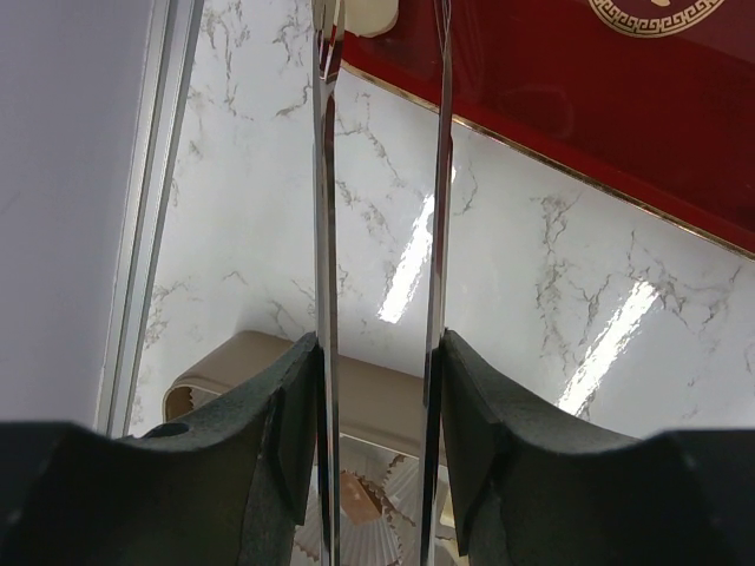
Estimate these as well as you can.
Of the left or right border of the picture, which does the gold emblem at (638, 18) sit nearer to?
Right
Sorting the image centre and the gold emblem at (638, 18) by x ascending, which comes first, the object or the centre?
The centre
